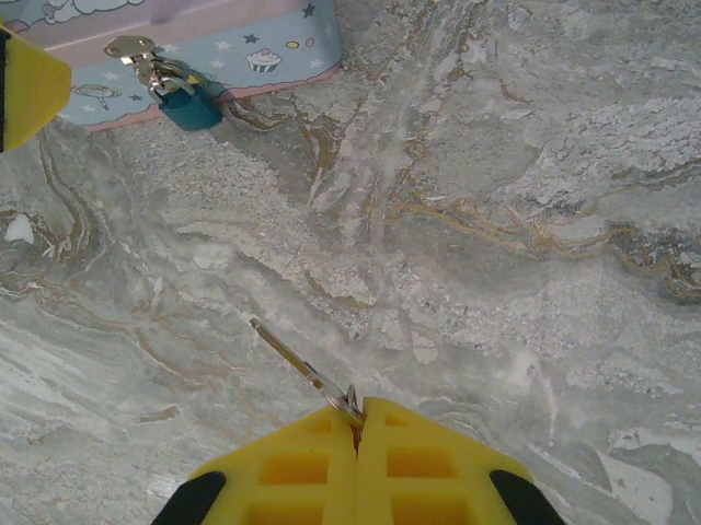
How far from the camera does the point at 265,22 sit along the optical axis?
179mm

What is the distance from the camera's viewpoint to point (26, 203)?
0.266 m

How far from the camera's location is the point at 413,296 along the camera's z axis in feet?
0.705

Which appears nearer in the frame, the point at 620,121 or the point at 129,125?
the point at 620,121

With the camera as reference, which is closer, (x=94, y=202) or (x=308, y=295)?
(x=308, y=295)

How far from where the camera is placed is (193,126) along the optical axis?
0.231 metres

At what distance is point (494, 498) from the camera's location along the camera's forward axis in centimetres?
5.7

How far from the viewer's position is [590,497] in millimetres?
190

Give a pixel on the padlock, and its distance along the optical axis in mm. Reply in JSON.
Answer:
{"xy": [188, 105], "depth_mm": 218}

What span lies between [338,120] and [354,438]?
0.191m

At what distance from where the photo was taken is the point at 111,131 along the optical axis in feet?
0.851

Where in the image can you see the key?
[301, 366]

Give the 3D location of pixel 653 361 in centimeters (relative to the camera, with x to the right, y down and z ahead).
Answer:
(13.6, 4.5, 19.2)

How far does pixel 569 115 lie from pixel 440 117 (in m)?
0.063

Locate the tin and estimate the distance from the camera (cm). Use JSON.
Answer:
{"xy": [257, 49], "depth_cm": 19.9}

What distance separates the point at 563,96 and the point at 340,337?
165 mm

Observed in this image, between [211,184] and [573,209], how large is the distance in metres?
0.191

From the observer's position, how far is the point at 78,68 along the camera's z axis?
191 millimetres

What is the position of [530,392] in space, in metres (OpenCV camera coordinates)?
(0.084, 0.061, 0.200)

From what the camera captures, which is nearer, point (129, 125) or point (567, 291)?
point (567, 291)
